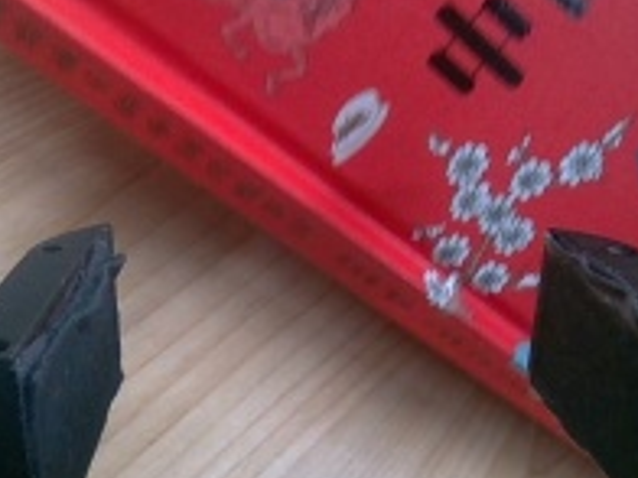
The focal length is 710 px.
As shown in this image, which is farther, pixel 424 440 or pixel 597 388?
pixel 424 440

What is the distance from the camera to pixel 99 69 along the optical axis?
0.108 metres

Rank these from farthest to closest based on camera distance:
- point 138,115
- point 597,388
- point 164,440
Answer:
point 164,440 > point 138,115 > point 597,388

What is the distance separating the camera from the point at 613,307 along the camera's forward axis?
3.20 inches

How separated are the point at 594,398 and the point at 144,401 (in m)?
0.087

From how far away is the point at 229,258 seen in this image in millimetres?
162

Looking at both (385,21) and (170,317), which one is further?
(170,317)

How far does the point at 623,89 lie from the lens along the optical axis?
0.436 feet

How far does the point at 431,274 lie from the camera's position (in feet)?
0.468

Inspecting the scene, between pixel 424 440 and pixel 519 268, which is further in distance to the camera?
pixel 424 440

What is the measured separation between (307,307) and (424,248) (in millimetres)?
39

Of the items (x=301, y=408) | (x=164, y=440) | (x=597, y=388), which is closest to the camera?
(x=597, y=388)

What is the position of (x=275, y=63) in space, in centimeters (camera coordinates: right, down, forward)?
(-0.8, -3.0, 12.1)

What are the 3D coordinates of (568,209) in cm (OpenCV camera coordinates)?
(4.6, -0.5, 13.6)

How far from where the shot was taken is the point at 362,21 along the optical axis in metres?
0.121

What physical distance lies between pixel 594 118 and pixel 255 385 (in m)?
0.086

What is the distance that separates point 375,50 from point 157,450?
86 millimetres

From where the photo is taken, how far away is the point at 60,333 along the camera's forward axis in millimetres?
72

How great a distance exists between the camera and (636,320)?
7.8 centimetres

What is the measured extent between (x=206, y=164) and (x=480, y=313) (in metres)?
0.066

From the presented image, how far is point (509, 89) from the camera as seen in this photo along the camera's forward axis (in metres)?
0.131

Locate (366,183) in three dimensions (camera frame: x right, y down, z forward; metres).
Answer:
(0.008, -0.010, 0.135)
